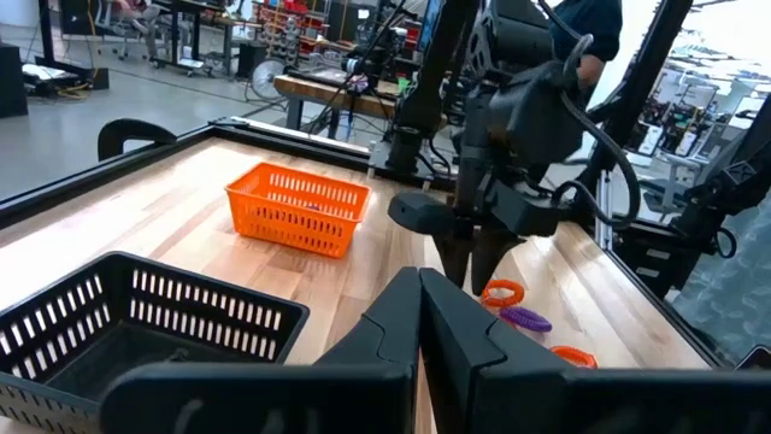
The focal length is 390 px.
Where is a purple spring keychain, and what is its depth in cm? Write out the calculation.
Location: (523, 317)
Edge pixels: (503, 308), (549, 329)
Size in the image = √((549 − 503)² + (329 − 308)²) = 51 px
Physical size ≈ 4.9 cm
Distance = focal length × physical size ÷ size in the image = 390 × 4.9 ÷ 51 = 37.5 cm
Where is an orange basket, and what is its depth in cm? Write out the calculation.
Location: (295, 209)
Edge pixels: (228, 192), (357, 223)
Size in the image = √((357 − 228)² + (223 − 192)²) = 133 px
Physical size ≈ 14.2 cm
Distance = focal length × physical size ÷ size in the image = 390 × 14.2 ÷ 133 = 41.6 cm
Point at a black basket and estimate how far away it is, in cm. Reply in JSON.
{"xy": [133, 312], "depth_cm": 29.3}
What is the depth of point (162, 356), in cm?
27.4
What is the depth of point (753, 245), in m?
2.322
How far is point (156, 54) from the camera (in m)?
4.332
